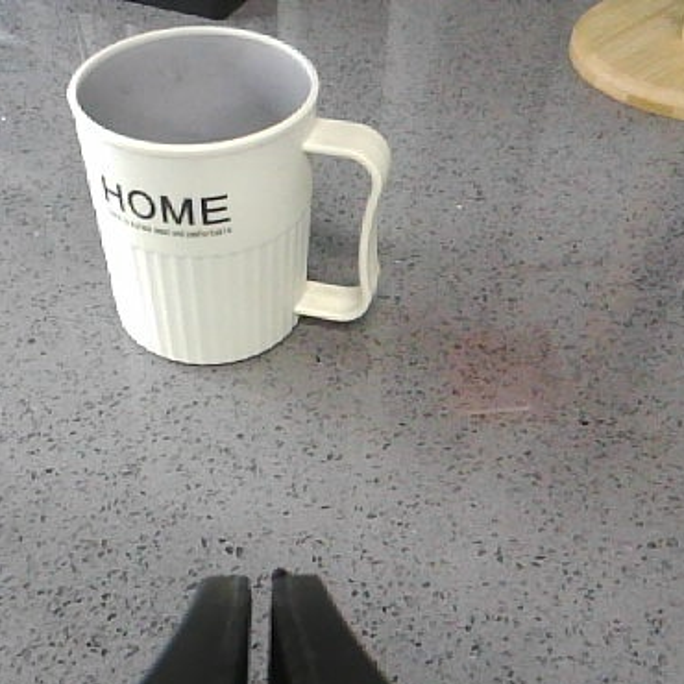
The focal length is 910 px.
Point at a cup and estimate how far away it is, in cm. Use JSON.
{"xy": [198, 124], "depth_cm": 35.6}
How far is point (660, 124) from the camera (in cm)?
46.0
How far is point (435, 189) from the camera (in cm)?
42.6
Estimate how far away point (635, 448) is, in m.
0.32
